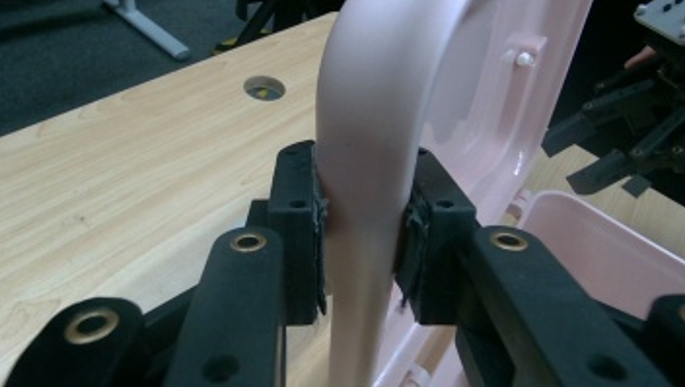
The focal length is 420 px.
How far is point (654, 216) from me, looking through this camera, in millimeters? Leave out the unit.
493

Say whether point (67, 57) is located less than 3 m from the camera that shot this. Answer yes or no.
Yes

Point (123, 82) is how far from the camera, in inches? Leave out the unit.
53.0

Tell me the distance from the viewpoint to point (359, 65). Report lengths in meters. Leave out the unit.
0.078

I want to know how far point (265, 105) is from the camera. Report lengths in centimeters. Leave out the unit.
47.2

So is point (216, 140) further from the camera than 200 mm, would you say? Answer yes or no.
Yes

